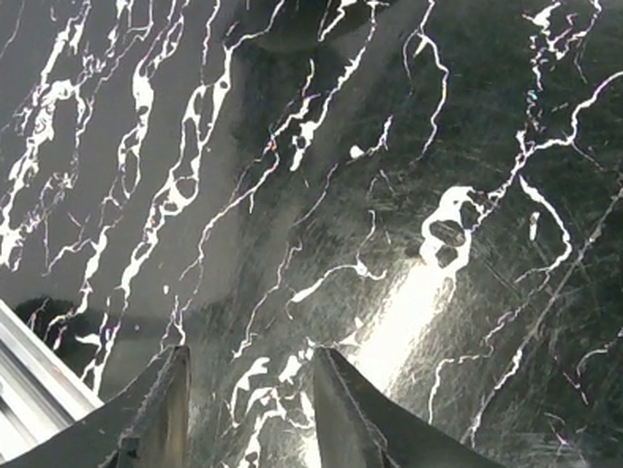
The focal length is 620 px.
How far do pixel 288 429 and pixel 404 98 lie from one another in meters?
0.168

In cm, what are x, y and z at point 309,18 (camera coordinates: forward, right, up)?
(33.8, -0.2, 11.4)

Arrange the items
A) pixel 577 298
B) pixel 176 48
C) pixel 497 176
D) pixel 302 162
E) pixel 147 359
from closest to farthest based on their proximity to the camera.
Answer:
pixel 577 298
pixel 497 176
pixel 302 162
pixel 147 359
pixel 176 48

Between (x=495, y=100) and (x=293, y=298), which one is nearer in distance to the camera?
(x=495, y=100)

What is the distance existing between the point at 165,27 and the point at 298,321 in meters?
0.209

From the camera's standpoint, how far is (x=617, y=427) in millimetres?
235

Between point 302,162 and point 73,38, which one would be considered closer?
point 302,162

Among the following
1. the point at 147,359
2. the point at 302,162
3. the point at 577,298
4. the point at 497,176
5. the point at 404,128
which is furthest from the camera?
the point at 147,359

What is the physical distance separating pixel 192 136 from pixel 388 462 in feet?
1.003

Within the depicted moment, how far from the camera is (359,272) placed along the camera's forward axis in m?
0.295

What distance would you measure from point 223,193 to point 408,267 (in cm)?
11.5

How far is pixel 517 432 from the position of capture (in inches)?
9.84

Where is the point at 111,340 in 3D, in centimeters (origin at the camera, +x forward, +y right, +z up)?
(36.3, -12.1, -6.5)

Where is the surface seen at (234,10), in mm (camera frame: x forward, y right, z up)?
(364, -45, 128)

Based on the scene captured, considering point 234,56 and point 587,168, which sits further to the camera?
point 234,56

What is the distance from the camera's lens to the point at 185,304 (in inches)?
13.41

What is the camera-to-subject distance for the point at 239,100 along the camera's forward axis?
1.147ft

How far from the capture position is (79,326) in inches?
14.87

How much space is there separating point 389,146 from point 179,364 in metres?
0.199

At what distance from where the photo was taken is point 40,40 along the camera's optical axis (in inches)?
17.72

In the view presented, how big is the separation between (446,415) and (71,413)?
23.3 cm

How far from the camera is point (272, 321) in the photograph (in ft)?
1.025

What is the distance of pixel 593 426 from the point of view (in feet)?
0.782
